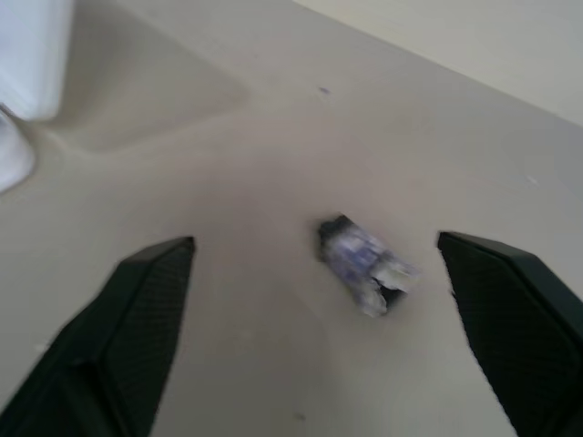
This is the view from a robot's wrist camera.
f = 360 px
Q: Checking: how far is the surface at (567, 308) from my camera right now? [centimeters] Leave out the unit.
A: 6.2
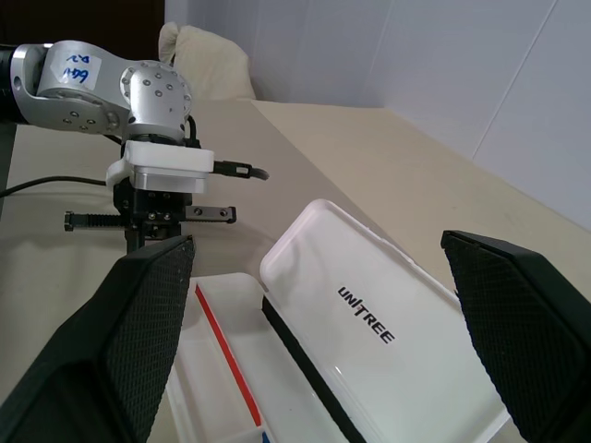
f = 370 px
Q: Checking: how far is the surface at (125, 171) from my camera right now? [centimeters] Leave out the unit.
A: 24.4
